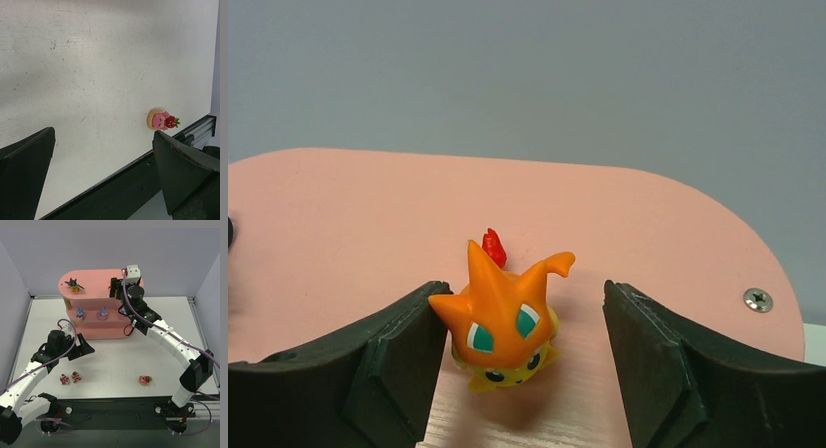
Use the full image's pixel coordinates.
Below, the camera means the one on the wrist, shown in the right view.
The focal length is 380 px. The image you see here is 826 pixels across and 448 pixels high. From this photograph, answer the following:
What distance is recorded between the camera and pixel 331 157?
281 millimetres

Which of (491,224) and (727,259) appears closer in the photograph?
(727,259)

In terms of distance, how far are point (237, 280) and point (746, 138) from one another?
1.461ft

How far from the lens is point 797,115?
1.193 feet

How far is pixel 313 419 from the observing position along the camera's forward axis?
0.061 meters

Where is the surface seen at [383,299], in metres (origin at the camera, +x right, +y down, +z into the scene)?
(-0.073, 0.039, 0.195)

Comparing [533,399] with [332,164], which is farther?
[332,164]

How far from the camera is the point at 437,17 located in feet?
1.279

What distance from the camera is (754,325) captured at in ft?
0.560

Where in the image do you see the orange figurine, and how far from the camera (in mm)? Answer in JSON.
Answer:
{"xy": [501, 324], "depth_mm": 115}

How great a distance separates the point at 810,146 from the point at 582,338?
359mm

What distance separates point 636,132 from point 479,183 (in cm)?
24.0

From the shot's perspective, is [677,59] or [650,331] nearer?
[650,331]

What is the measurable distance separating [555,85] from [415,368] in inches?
14.27

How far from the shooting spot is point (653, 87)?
38.2 cm

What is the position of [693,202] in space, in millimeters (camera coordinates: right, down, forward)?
(98, -13, 224)

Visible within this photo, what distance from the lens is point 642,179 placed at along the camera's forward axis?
0.240 metres

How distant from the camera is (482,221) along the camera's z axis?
22.7 centimetres
